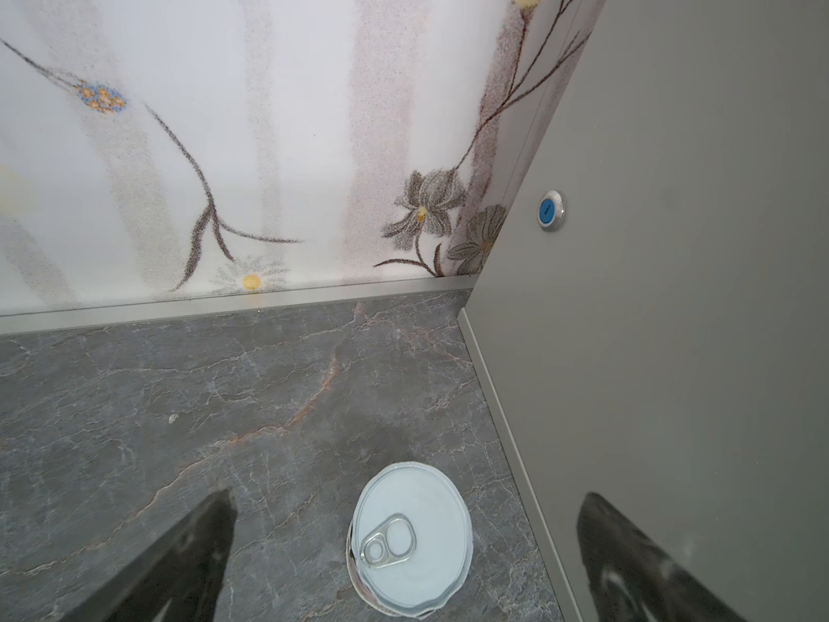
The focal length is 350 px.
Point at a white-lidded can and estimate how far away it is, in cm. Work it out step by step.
Pixel: (408, 551)
Opposite edges: (348, 530), (472, 549)
Size in the image = sqrt((472 - 348)^2 + (549 - 530)^2) = 125 px
Physical size ≈ 7.5 cm
Depth = focal length * physical size / size in the image = 350 * 7.5 / 125 = 21.0 cm
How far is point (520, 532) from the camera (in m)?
0.276
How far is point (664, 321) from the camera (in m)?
0.169
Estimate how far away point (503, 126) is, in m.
0.342
